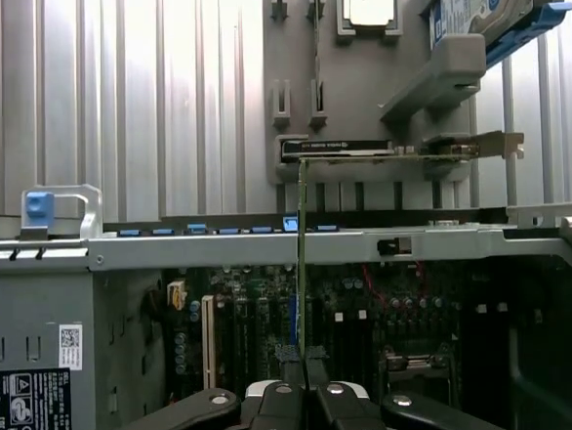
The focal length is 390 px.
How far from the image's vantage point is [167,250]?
0.703 ft

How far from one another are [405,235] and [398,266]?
15.8 cm

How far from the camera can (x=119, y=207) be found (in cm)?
37.9

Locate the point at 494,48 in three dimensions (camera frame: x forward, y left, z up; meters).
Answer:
(0.291, -0.159, 0.127)

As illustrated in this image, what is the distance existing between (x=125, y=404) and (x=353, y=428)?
0.773 feet

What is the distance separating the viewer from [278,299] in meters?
0.365

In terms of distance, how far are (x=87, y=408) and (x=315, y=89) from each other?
307 millimetres

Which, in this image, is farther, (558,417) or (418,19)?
(418,19)

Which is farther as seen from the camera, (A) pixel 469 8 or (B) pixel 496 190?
(B) pixel 496 190

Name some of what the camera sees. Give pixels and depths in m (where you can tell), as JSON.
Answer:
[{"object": "ram", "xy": [302, 259]}, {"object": "motherboard", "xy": [361, 309], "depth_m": 0.363}]

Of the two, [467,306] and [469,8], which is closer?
[469,8]

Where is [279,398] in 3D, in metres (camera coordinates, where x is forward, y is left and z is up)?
(0.094, 0.002, -0.045)

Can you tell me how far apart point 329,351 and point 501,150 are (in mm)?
226

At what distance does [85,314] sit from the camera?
216mm

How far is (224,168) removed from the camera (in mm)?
384

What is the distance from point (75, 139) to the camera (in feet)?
1.245

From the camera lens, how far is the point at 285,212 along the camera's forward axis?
384 mm

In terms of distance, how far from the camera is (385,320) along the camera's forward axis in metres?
0.368
